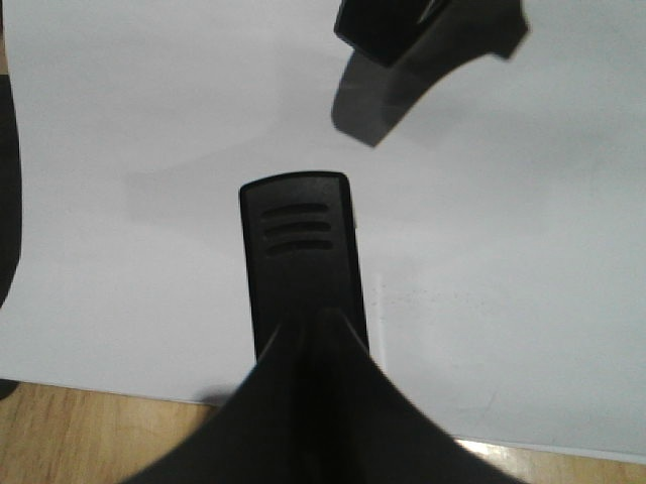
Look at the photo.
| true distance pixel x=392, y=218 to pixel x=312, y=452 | 13.5 cm |
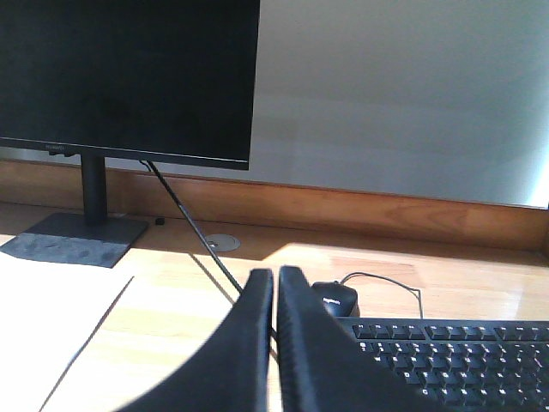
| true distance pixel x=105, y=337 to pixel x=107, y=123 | 28.8 cm |
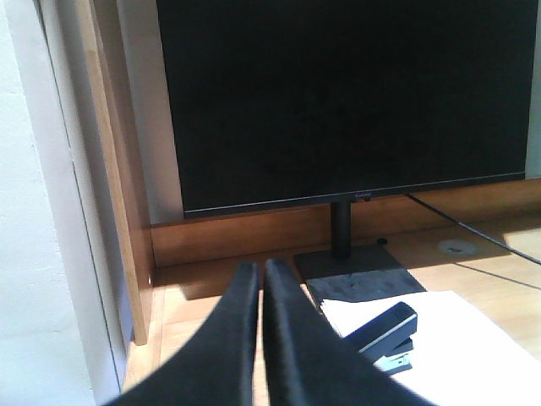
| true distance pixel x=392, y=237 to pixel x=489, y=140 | 26.3 cm |
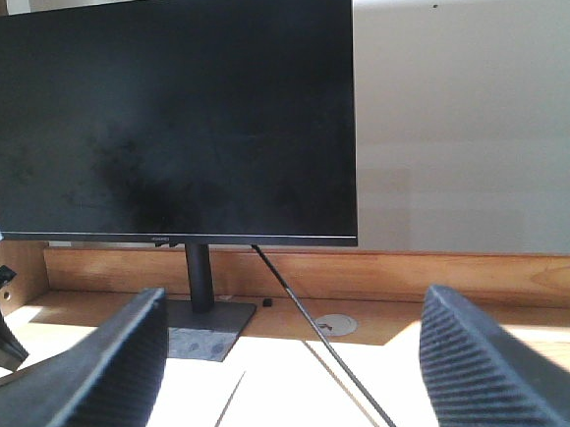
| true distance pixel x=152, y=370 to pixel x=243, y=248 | 72.6 cm |
